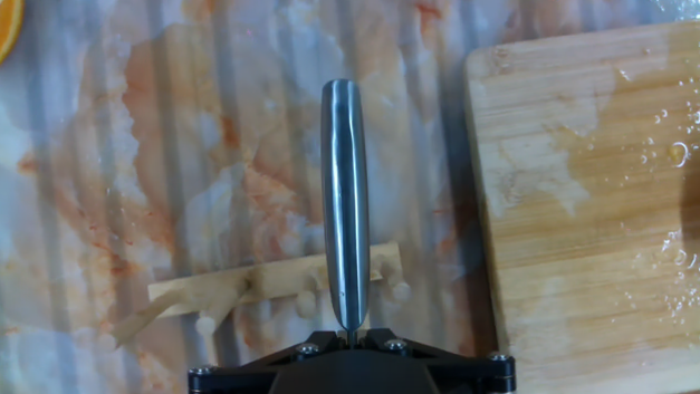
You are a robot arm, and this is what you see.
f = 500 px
What distance is there between pixel column 208, row 188 and pixel column 296, row 274?
a: 0.135 m b: 0.080 m

b: 0.080 m

Depth of pixel column 692, row 319 from the viewer?
a: 0.187 m b: 0.324 m

b: 0.324 m

How far off is pixel column 531, row 311 from pixel column 692, row 319?
a: 0.016 m b: 0.030 m c: 0.057 m d: 0.107 m

d: 0.107 m

What's the depth to pixel column 306, row 320?
a: 0.518 m b: 0.332 m

b: 0.332 m

What distance separates pixel column 220, row 174 from the camera?
a: 0.330 m b: 0.066 m c: 0.193 m d: 0.113 m

a: 0.330 m

